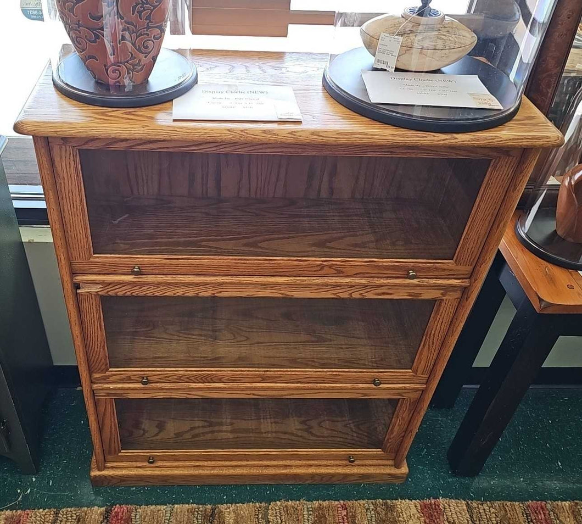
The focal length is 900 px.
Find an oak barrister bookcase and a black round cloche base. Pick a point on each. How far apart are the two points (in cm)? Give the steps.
Oak barrister bookcase: at (268, 275), depth ≈ 164.0 cm
Black round cloche base: at (420, 115), depth ≈ 146.4 cm
Difference in the image plane ≈ 36.5 cm
Depth difference = 164.0 − 146.4 = 17.6 cm
Distance = √(difference in the image plane² + depth difference²) = √(36.5² + 17.6²) = 40.5 cm
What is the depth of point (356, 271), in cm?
164.4
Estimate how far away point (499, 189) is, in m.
1.552
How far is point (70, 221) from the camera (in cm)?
151.4
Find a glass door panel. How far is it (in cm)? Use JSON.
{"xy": [277, 205], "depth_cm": 168.3}
